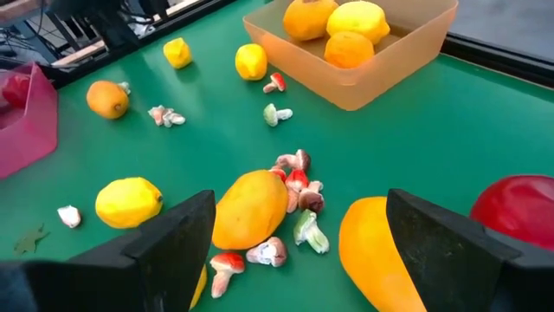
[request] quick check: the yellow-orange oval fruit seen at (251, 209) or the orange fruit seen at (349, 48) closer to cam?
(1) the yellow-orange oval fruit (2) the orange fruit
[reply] 1
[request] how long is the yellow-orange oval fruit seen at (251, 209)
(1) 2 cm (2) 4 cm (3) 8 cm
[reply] 3
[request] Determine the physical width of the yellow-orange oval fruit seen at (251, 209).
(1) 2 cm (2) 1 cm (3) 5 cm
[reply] 3
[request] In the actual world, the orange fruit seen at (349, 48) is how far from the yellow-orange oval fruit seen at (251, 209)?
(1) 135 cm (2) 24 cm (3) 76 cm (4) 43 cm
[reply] 2
